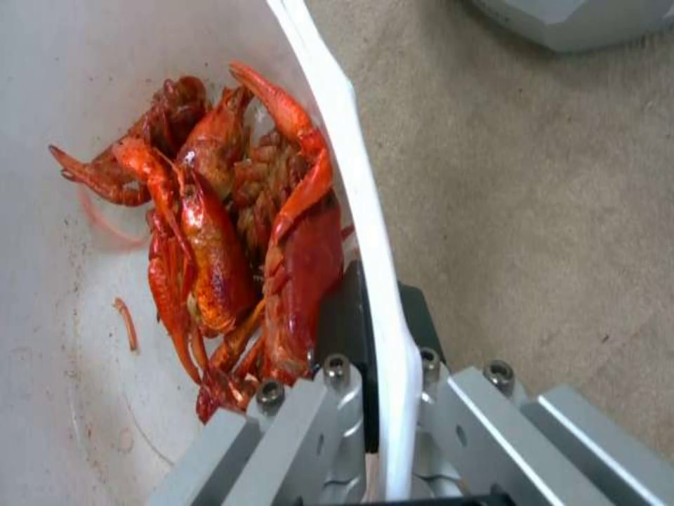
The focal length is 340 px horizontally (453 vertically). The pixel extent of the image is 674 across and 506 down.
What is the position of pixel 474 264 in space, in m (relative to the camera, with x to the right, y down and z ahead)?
(0.264, 0.016, 0.658)

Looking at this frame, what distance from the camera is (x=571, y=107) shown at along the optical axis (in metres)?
0.586

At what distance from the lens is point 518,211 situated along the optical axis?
24.56 inches

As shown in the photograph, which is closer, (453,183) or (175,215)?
(175,215)

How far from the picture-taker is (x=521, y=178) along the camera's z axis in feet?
2.039

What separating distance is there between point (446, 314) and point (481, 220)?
153mm

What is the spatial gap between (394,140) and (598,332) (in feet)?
1.476

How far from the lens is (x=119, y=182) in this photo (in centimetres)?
18.6

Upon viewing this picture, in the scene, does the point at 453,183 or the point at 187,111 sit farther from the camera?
the point at 453,183

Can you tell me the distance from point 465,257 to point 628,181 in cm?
26.9

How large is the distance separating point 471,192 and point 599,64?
0.822 feet

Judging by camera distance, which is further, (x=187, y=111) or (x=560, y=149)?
(x=560, y=149)

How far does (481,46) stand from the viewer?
647 millimetres

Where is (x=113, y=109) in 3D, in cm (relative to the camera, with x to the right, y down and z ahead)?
(-12.0, -5.8, 18.1)

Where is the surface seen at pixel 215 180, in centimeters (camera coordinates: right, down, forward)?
(-5.7, -2.5, 15.9)

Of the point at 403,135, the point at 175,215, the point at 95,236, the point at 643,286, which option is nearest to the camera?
the point at 175,215

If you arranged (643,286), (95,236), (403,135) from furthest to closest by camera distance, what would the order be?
(403,135)
(643,286)
(95,236)

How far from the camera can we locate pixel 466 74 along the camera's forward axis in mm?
660

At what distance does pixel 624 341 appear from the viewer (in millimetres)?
558

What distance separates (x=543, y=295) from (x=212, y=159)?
62.4cm

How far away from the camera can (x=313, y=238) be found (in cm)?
12.8

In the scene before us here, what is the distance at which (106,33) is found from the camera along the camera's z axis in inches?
6.41

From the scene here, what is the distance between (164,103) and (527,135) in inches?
24.58
